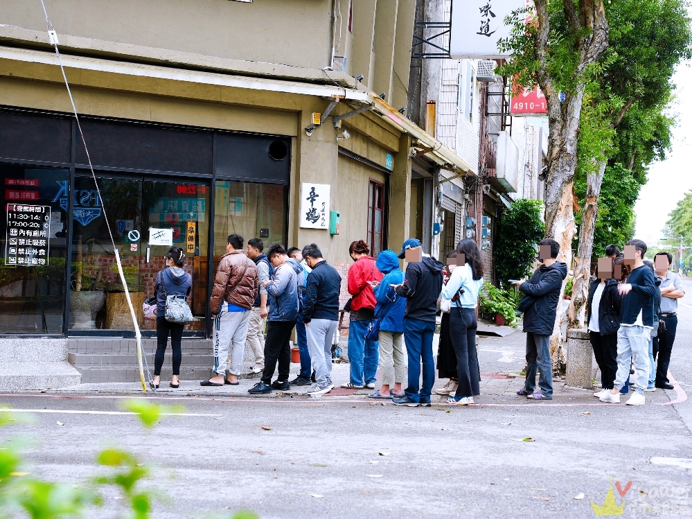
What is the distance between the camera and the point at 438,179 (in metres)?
21.2

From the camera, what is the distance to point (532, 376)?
10.5m

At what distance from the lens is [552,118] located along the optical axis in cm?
1259

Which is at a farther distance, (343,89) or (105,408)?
(343,89)

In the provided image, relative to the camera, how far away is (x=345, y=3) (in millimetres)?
13805

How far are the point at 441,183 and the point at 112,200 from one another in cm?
1113

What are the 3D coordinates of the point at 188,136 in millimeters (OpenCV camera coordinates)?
(-2540, -1992, 12999)

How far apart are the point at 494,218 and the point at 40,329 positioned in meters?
23.2

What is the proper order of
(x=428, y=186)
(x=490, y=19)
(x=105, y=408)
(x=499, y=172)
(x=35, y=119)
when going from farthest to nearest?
(x=499, y=172) → (x=428, y=186) → (x=490, y=19) → (x=35, y=119) → (x=105, y=408)

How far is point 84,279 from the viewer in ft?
40.5

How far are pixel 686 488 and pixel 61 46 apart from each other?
380 inches

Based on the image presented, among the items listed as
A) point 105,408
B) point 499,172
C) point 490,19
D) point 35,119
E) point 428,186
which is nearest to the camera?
point 105,408

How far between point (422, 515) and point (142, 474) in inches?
150

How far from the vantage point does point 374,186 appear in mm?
17500

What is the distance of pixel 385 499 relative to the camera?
5.33m

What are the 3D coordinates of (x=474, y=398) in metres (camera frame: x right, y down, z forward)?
(1.66, 1.81, 10.45)

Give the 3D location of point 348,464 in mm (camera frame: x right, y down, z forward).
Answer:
(22, 1610, 6320)

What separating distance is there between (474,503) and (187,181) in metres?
8.89

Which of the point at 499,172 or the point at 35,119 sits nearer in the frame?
the point at 35,119

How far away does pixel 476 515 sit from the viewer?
5.04 metres

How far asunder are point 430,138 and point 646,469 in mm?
11139

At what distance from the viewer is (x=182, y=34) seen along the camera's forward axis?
12.6 m

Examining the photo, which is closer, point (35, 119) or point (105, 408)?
point (105, 408)
